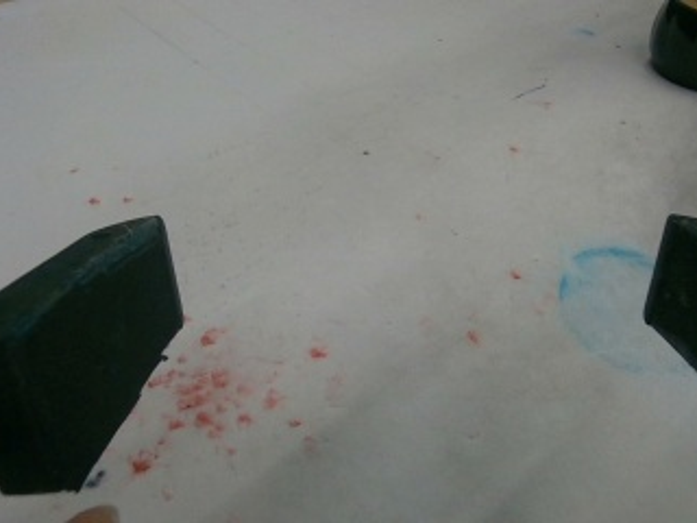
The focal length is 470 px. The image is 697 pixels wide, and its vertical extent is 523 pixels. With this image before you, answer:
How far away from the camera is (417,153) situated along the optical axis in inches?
7.79

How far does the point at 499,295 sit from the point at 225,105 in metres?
0.161

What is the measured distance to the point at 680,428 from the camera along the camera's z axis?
0.113 meters

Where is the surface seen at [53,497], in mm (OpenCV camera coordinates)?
(-68, 55, 115)

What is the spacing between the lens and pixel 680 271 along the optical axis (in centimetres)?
7.3

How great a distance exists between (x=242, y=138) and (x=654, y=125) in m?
0.188

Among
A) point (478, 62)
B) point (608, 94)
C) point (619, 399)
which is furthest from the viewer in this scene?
point (478, 62)

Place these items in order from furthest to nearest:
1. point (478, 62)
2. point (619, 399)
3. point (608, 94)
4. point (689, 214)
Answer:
1. point (478, 62)
2. point (608, 94)
3. point (689, 214)
4. point (619, 399)

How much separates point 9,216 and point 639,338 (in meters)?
0.220

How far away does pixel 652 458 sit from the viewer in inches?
4.29

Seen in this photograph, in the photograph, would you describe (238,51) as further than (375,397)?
Yes

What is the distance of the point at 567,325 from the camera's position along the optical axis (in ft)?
0.447

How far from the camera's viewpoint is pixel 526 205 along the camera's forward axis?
0.173 metres

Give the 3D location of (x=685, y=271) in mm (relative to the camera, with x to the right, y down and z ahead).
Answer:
(55, 2, 72)

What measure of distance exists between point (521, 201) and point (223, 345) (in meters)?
0.118

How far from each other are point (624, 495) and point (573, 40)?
0.846 feet

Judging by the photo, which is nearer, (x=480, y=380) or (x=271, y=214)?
(x=480, y=380)

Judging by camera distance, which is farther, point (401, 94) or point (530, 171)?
point (401, 94)

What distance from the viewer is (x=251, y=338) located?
141 mm

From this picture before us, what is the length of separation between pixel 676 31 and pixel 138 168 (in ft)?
0.847

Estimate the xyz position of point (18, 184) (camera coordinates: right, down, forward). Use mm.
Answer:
(-129, -30, 196)

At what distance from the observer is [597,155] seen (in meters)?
0.192

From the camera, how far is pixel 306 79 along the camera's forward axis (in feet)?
0.806
